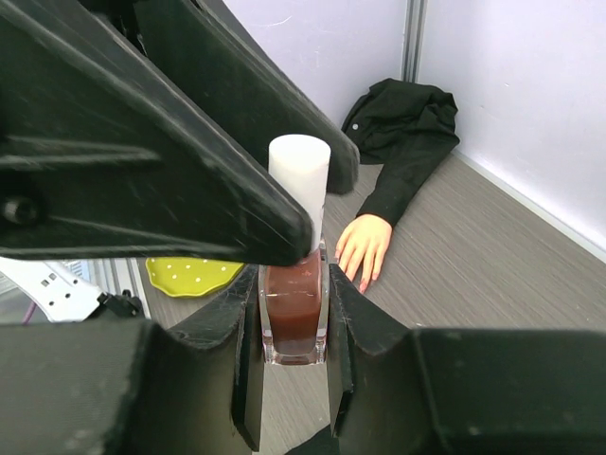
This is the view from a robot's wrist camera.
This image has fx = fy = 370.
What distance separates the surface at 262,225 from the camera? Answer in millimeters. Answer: 79 millimeters.
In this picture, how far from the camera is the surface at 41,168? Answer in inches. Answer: 3.2 inches.
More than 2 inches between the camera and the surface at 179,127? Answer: Yep.
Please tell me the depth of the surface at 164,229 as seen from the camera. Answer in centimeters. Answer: 8.6 centimeters.
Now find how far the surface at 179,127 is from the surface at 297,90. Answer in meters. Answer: 0.049 meters.
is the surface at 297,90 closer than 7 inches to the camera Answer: Yep.
